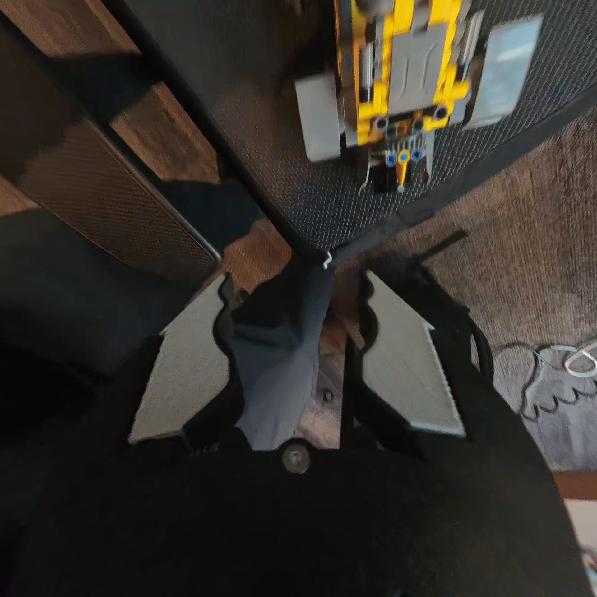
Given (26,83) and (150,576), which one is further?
(26,83)

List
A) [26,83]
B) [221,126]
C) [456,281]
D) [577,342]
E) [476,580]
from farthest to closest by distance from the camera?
[577,342] > [456,281] > [221,126] > [26,83] > [476,580]

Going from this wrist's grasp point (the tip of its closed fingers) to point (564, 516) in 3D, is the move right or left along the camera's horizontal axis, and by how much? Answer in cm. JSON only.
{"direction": "right", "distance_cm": 5.1}

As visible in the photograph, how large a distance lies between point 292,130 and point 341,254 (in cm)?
13.3

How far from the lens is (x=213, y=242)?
0.680 ft

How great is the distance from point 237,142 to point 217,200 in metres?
0.382

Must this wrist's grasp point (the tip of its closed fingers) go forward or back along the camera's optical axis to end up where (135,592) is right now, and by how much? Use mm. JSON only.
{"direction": "back", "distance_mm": 116}

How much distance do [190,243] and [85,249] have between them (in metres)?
0.110

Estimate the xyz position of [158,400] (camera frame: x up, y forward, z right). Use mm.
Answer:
(-27, 67, -37)

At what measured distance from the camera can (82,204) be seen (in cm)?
18.6

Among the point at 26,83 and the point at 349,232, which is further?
the point at 349,232

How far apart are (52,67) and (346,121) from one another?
0.176 meters

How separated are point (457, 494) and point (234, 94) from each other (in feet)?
0.885

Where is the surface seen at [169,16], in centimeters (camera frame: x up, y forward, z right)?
(20.5, 18.2, -9.4)

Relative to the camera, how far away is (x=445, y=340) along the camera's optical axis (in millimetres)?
88

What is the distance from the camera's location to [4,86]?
0.149 metres

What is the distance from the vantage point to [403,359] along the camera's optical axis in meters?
0.080

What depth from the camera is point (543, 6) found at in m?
0.164

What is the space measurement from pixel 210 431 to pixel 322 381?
4.922ft

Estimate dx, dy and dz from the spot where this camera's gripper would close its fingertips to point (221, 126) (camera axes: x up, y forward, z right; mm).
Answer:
(136, 66, -67)

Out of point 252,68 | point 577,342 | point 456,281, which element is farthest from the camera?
point 577,342

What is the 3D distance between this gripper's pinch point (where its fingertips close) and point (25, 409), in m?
0.200

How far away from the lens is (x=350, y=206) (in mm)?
244

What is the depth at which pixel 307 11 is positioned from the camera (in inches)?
6.85

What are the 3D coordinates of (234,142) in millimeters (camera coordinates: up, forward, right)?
(140, 225, -58)

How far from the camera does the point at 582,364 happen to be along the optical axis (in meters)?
1.014

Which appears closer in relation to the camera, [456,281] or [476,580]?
[476,580]
